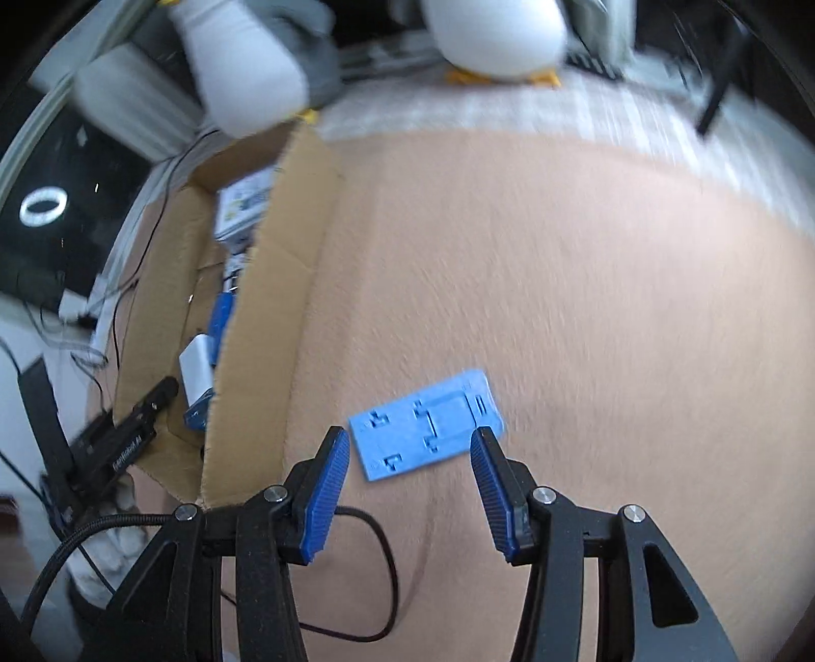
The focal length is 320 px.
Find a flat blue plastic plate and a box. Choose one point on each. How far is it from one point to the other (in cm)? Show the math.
Flat blue plastic plate: at (428, 422), depth ≈ 15.7 cm
Box: at (286, 305), depth ≈ 17.4 cm
Gap in the image plane ≈ 10.4 cm
Depth gap = 17.4 - 15.7 = 1.7 cm
Distance = sqrt(gap in the image plane^2 + depth gap^2) = sqrt(10.4^2 + 1.7^2) = 10.5 cm
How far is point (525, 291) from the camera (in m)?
0.160
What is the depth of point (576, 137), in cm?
16.7
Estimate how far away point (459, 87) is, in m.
0.213
